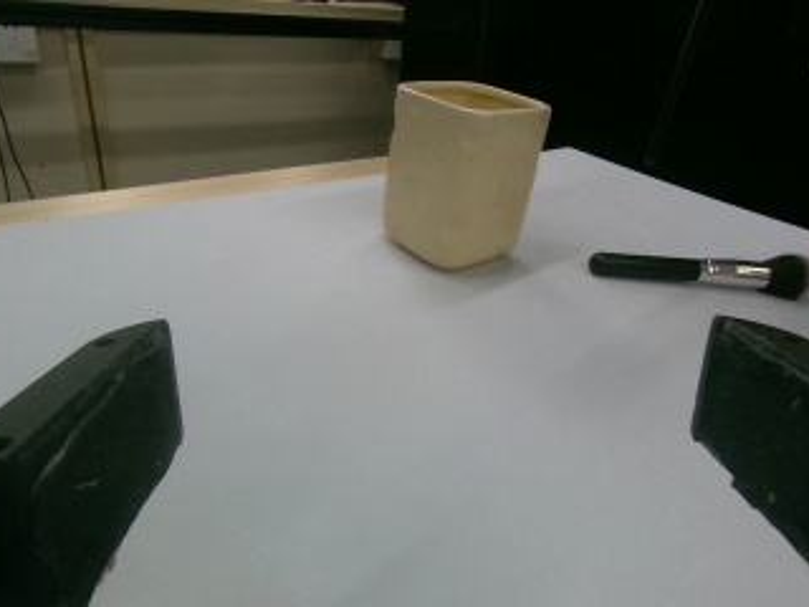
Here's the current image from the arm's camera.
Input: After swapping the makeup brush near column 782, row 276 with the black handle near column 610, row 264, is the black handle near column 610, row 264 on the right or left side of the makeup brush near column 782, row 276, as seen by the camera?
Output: Right.
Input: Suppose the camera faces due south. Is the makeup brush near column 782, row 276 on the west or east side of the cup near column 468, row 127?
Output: West.
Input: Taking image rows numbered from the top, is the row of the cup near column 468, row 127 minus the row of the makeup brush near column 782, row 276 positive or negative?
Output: Negative.
